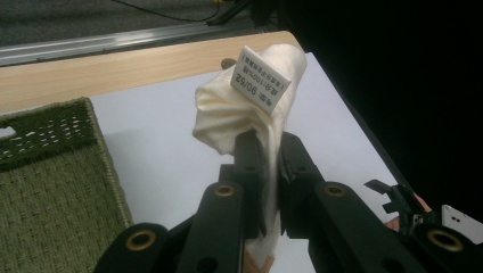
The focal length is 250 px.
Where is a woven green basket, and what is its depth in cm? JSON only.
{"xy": [66, 216], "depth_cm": 34.3}
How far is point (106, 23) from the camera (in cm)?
126.8
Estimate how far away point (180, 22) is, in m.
1.442
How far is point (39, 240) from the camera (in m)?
0.322
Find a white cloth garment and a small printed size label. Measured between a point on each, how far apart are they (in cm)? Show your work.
White cloth garment: at (228, 116), depth ≈ 10.7 cm
Small printed size label: at (259, 82), depth ≈ 9.2 cm
Gap across the image ≈ 1.7 cm
Depth gap = 10.7 − 9.2 = 1.5 cm
Straight-line distance = √(gap across the image² + depth gap²) = √(1.7² + 1.5²) = 2.3 cm
